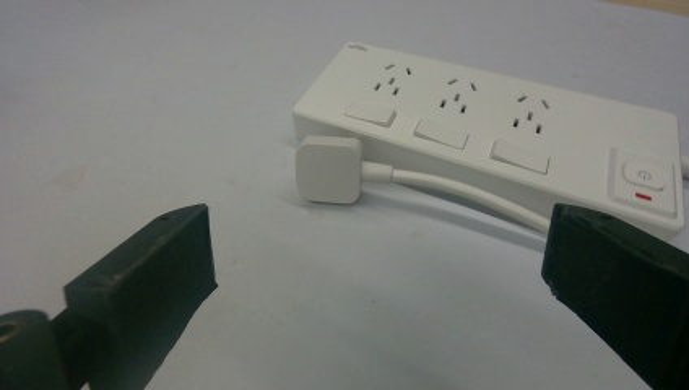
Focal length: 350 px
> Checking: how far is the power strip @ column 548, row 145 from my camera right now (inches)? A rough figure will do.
8
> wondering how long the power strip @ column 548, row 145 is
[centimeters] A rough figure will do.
21
